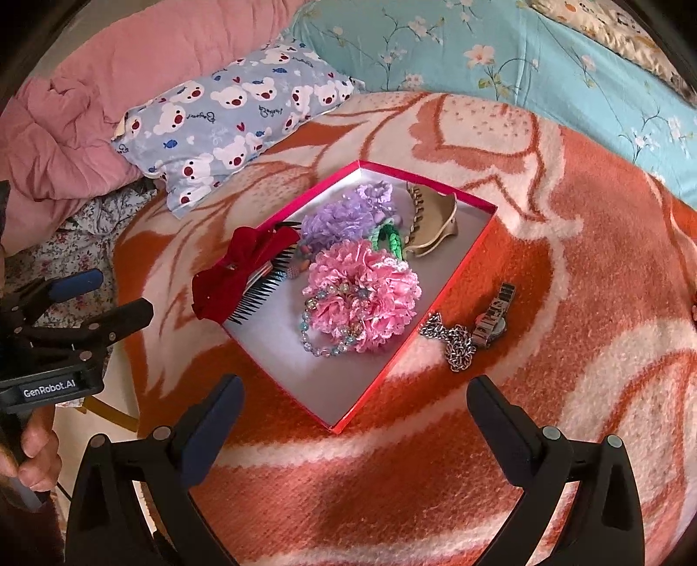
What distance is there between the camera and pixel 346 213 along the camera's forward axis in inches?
11.27

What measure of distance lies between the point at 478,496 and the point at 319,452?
0.113 metres

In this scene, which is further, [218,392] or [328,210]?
[328,210]

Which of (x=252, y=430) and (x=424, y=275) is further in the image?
(x=424, y=275)

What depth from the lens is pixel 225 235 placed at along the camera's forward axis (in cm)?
34.0

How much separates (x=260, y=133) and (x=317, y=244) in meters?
0.370

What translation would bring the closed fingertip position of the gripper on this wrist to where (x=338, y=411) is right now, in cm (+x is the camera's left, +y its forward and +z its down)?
(1.3, 5.5, 4.6)

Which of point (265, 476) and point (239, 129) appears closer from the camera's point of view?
point (265, 476)

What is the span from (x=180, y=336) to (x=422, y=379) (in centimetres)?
24.9

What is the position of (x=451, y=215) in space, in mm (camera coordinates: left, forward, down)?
(-99, 252, -84)

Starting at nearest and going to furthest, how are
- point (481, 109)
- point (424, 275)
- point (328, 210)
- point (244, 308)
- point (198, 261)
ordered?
point (244, 308)
point (424, 275)
point (328, 210)
point (198, 261)
point (481, 109)

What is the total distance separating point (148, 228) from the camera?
421 mm

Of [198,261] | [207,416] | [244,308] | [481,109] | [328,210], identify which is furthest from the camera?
[481,109]

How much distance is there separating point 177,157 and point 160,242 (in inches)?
6.64

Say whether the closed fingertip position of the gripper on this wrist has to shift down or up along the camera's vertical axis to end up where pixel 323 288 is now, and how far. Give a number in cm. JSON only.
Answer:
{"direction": "up", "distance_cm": 4.4}

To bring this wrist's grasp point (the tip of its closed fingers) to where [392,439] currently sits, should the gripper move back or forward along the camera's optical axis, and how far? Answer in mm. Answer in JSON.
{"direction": "forward", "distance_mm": 49}

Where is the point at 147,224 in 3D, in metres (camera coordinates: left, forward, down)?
(0.444, 0.435, -0.160)

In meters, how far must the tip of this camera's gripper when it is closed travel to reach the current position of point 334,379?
0.080

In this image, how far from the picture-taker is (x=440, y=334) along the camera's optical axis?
22.8 centimetres

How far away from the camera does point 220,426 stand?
0.264 feet

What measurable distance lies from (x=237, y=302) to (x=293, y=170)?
30.7cm

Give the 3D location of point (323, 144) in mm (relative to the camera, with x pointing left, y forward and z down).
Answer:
(61, 474, -310)

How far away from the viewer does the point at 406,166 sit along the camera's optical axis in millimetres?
380

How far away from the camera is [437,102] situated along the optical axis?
430mm

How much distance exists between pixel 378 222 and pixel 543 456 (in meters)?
0.273

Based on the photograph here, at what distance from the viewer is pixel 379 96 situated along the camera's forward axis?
507mm

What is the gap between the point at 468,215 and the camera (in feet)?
0.966
